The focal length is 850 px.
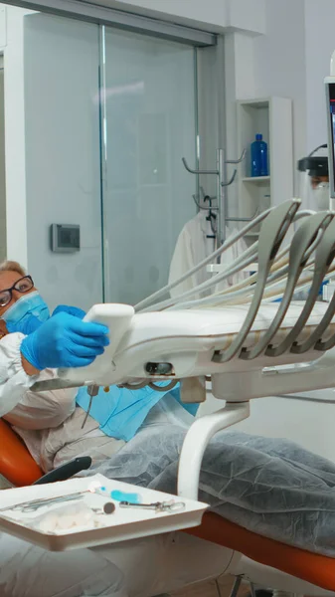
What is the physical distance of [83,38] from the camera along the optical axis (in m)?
4.36

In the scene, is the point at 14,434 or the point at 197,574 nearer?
the point at 197,574

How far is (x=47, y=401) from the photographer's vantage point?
220cm

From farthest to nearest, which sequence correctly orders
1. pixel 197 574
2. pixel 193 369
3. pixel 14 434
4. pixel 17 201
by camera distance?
pixel 17 201
pixel 14 434
pixel 197 574
pixel 193 369

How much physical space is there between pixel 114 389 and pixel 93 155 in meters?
2.33

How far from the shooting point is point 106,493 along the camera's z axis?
1.34 metres

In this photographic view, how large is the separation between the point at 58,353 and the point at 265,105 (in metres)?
3.78

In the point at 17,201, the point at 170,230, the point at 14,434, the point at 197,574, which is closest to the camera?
the point at 197,574

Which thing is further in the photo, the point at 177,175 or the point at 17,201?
the point at 177,175

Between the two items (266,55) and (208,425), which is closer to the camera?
(208,425)

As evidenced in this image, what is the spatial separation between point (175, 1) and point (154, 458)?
3.35 metres

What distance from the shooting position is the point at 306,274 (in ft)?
4.88

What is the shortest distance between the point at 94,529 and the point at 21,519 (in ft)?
0.45

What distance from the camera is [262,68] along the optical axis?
498cm

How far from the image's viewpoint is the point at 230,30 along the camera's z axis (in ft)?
16.0

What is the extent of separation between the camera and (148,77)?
15.4 ft

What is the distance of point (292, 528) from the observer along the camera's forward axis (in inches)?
60.0

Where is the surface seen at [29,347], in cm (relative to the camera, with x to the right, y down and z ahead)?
(-25, 9, 152)

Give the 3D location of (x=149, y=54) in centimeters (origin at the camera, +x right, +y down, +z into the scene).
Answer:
(-10, -134, 470)

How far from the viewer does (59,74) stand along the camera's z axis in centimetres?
427

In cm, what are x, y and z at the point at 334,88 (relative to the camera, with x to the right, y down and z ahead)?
(39, -49, 199)

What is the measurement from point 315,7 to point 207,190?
1.18 meters

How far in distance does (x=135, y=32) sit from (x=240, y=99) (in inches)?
28.0
